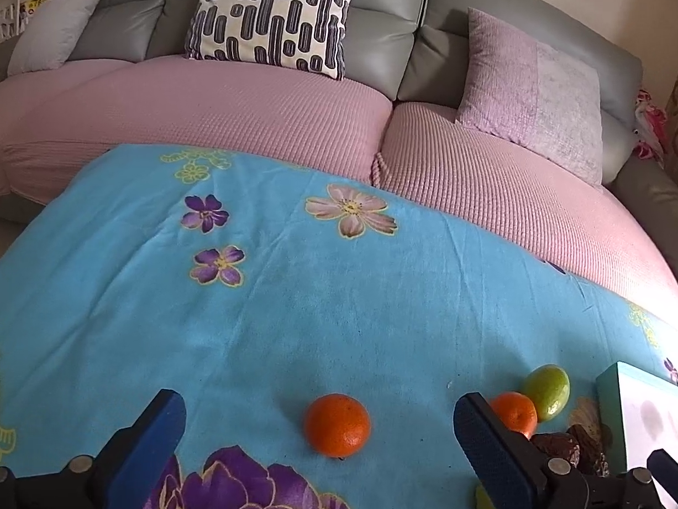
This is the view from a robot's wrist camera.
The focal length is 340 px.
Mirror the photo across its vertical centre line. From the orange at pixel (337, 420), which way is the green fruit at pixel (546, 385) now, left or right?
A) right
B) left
B) left
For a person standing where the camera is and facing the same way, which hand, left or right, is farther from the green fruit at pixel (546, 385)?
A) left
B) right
A) left
